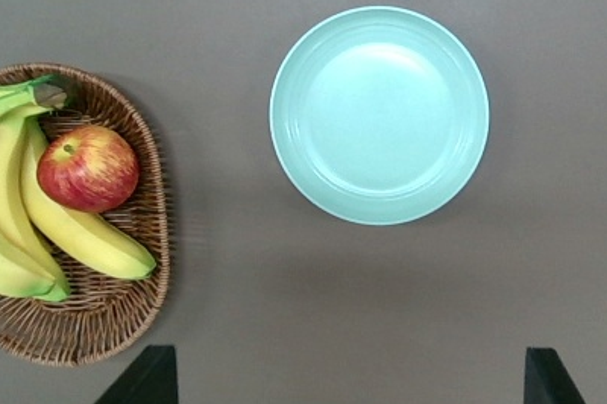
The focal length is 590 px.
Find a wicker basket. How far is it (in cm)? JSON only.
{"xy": [106, 312], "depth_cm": 56.0}
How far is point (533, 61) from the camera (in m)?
0.550
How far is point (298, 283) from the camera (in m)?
0.570
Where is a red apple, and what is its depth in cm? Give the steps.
Location: (87, 167)
Edges: (51, 141), (128, 198)
Size in the image = √((128 - 51)² + (198 - 141)²) = 96 px
Physical size ≈ 7.8 cm
Depth = focal length · physical size / size in the image = 590 · 7.8 / 96 = 47.9 cm
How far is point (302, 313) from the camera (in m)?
0.573
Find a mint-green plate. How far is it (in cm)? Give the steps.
Location: (380, 108)
Edges: (379, 6), (379, 224)
Size in the image = 224 - 6 = 218 px
Physical size ≈ 19.7 cm
Depth = focal length · physical size / size in the image = 590 · 19.7 / 218 = 53.3 cm
